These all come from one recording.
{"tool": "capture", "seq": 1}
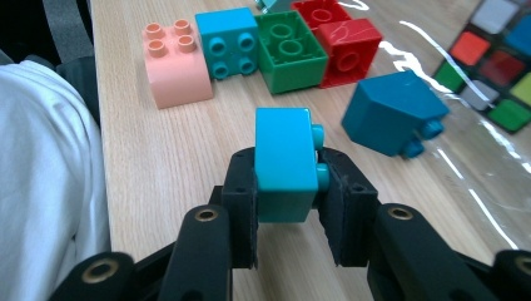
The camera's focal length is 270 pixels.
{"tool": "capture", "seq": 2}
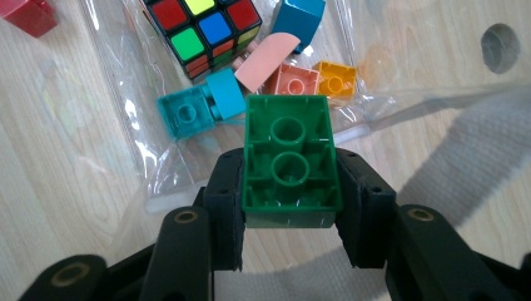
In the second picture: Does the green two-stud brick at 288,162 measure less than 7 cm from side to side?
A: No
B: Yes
B
